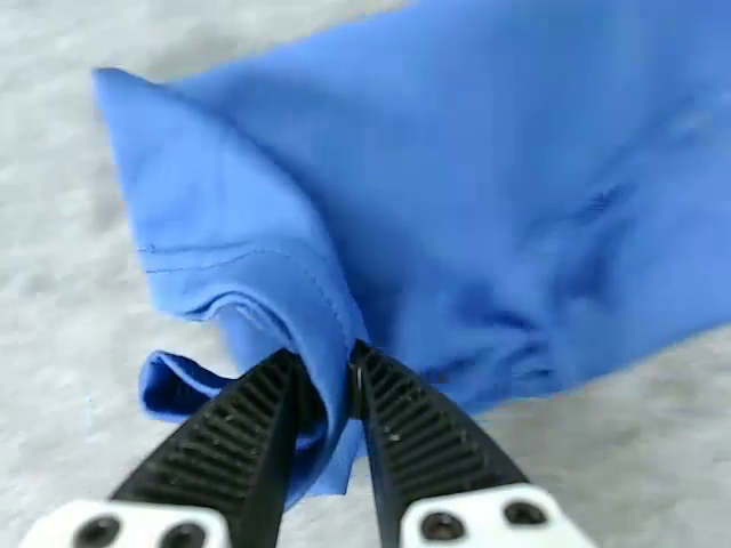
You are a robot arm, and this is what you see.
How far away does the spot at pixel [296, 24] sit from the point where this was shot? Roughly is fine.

8 in.

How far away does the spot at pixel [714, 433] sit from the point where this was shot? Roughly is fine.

8 in.

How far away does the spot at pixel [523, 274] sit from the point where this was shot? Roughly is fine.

7 in.

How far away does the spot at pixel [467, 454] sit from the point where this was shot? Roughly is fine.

3 in.

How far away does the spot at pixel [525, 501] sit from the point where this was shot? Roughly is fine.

3 in.

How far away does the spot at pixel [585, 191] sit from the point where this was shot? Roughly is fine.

7 in.

